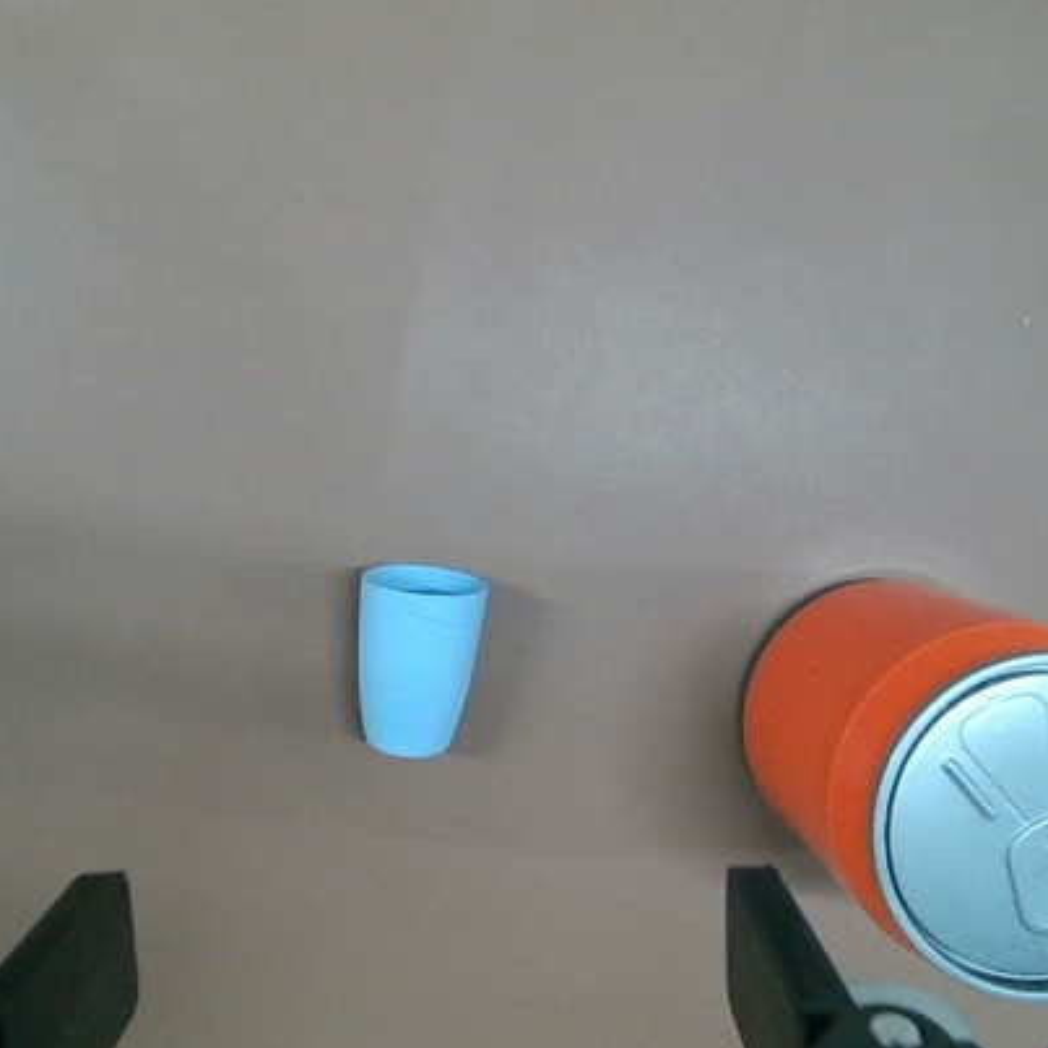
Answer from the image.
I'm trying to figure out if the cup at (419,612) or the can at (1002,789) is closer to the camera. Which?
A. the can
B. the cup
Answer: A
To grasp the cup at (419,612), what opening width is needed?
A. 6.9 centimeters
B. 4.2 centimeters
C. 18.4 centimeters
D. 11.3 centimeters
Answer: A
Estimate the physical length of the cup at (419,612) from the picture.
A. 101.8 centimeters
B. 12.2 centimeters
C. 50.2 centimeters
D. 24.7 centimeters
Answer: B
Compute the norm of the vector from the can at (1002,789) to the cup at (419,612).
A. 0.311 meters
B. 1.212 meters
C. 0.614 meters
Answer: A
